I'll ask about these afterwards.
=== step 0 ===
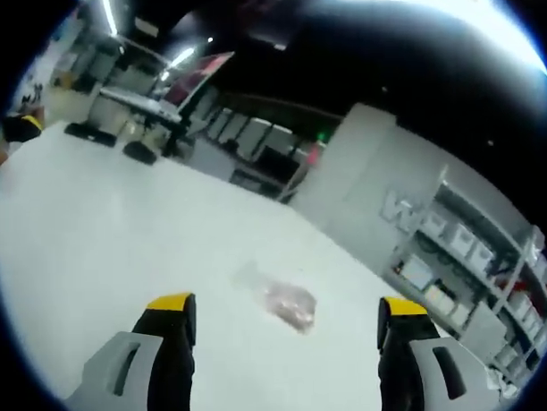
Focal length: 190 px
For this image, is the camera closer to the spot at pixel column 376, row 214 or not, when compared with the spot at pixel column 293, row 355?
no

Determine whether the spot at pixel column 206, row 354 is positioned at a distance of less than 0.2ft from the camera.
no

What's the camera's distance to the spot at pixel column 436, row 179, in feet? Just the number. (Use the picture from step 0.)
7.2

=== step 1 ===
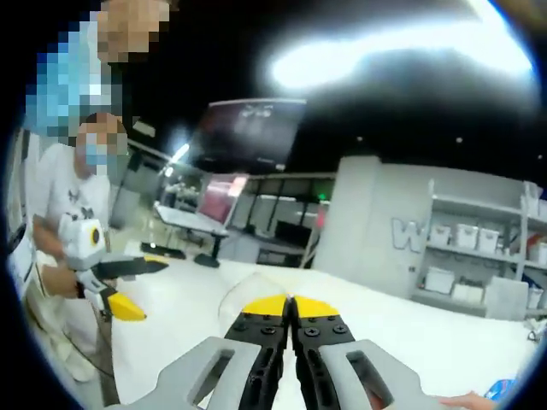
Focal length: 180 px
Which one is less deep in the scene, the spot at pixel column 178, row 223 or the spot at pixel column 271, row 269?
spot at pixel column 178, row 223

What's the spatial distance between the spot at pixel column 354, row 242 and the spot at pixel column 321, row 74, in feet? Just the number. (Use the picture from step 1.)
8.2

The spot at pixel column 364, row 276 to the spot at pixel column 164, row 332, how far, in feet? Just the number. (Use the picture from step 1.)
9.9

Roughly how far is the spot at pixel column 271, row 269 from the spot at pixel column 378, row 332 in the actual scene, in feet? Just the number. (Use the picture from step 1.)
2.0

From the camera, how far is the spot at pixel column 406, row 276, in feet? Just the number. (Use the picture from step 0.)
6.1

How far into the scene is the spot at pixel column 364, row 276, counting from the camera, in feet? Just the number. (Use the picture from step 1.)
8.8

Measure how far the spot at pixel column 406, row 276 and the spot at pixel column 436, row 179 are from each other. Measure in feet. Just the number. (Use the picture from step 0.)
5.4

